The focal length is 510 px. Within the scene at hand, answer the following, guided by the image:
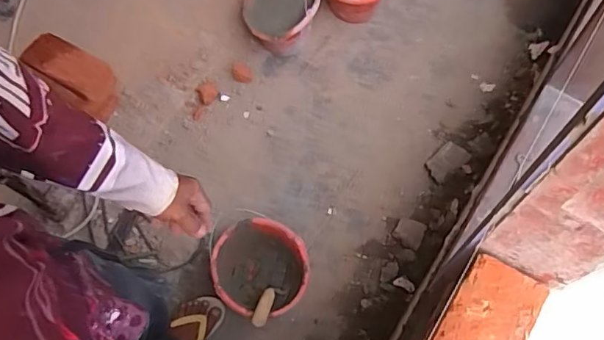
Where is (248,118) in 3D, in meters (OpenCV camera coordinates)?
(-0.170, -0.165, 1.687)

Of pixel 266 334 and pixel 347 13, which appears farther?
pixel 347 13

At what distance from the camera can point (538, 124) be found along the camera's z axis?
3.531 ft

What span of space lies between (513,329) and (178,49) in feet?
4.91

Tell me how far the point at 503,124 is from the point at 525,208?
1.17 m

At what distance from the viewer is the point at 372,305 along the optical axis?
1.38m

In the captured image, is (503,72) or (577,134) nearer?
(577,134)

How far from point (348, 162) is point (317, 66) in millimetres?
378

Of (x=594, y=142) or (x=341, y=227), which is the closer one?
(x=594, y=142)

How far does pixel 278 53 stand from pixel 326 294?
0.85 metres

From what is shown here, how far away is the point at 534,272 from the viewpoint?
25.15 inches

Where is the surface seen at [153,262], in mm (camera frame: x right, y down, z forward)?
(-416, 263, 1448)

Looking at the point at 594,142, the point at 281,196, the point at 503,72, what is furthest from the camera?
the point at 503,72

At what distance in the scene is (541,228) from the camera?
1.778ft

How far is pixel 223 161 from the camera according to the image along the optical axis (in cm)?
161.7

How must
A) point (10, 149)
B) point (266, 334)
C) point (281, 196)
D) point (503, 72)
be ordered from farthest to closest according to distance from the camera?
point (503, 72), point (281, 196), point (266, 334), point (10, 149)

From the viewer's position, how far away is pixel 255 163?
1614 millimetres

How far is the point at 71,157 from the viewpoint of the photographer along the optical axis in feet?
1.75

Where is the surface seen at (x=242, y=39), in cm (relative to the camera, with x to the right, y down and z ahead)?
(-20.1, -45.0, 181.5)

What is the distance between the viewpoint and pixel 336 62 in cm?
177.2

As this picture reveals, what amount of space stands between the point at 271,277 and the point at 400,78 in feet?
2.66

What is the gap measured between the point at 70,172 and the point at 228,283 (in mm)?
909

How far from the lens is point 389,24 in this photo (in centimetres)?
184.1
